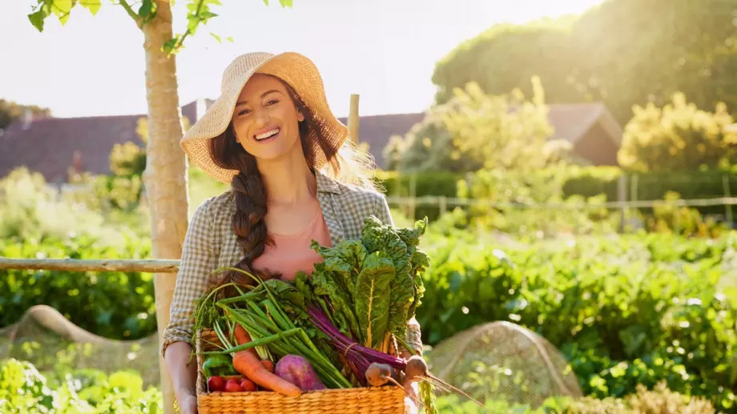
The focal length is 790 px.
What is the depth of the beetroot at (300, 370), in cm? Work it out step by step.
Edges: (279, 359), (325, 388)
Physical size ≈ 13.2 cm
Apparent size = sqrt((325 - 279)^2 + (388 - 359)^2) = 54 px
Depth = focal length * physical size / apparent size = 790 * 13.2 / 54 = 193.1 cm
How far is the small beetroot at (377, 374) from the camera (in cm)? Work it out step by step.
Edges: (365, 374), (391, 374)
Physical size ≈ 6.1 cm
Apparent size = 391 - 365 = 26 px
Depth = focal length * physical size / apparent size = 790 * 6.1 / 26 = 185.3 cm
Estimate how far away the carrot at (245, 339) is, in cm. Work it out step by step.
Edges: (237, 324), (252, 357)
Physical size ≈ 9.6 cm
Apparent size = sqrt((252 - 237)^2 + (357 - 324)^2) = 36 px
Depth = focal length * physical size / apparent size = 790 * 9.6 / 36 = 210.7 cm
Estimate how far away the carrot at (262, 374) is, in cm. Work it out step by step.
Edges: (236, 353), (292, 397)
Physical size ≈ 17.2 cm
Apparent size = sqrt((292 - 236)^2 + (397 - 353)^2) = 71 px
Depth = focal length * physical size / apparent size = 790 * 17.2 / 71 = 191.4 cm
